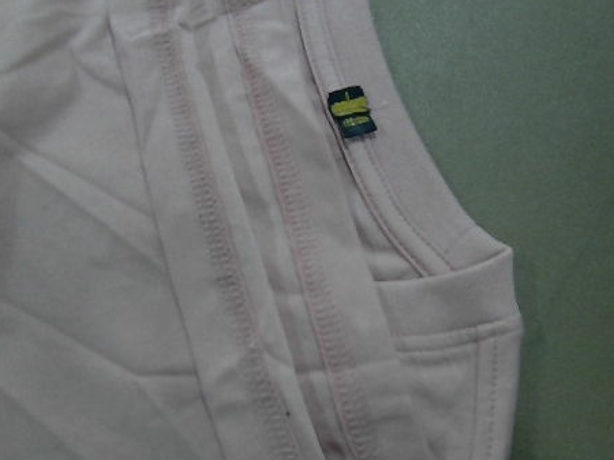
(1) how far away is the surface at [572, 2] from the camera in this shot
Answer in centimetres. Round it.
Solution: 21 centimetres
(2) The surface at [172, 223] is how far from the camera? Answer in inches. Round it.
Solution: 8 inches
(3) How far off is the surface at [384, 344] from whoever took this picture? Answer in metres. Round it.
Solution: 0.18 metres
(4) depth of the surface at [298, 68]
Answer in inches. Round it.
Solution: 8 inches
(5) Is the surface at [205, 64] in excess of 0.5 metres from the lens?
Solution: no
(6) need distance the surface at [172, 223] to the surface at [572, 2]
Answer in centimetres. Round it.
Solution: 15 centimetres
